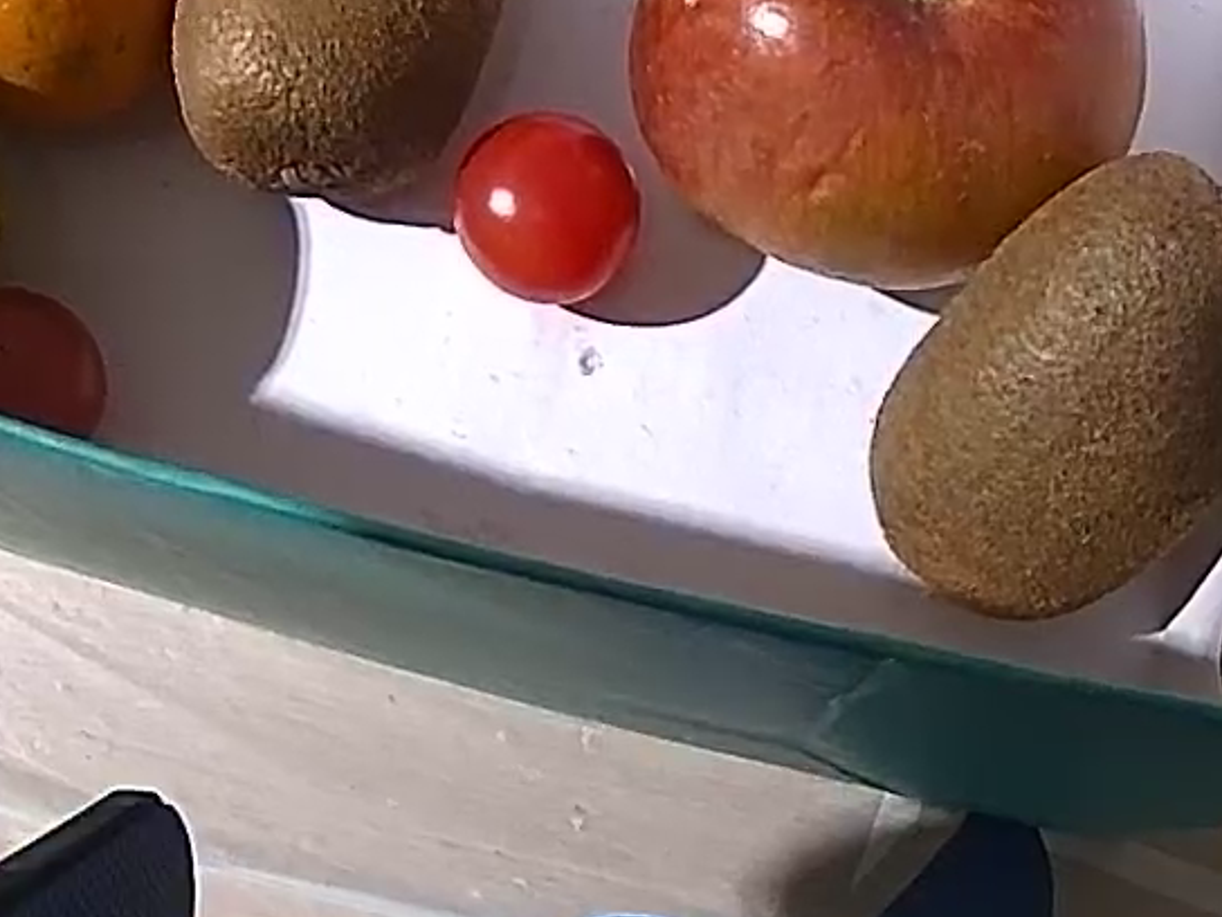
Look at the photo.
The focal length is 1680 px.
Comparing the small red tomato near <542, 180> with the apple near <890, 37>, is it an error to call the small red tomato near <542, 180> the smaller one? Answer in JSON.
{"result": "no"}

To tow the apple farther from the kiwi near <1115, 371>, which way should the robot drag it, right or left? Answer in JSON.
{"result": "left"}

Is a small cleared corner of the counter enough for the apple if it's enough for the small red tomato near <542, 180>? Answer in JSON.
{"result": "no"}

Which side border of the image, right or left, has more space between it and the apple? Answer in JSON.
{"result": "left"}

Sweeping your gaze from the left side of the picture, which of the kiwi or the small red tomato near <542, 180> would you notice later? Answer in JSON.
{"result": "the kiwi"}

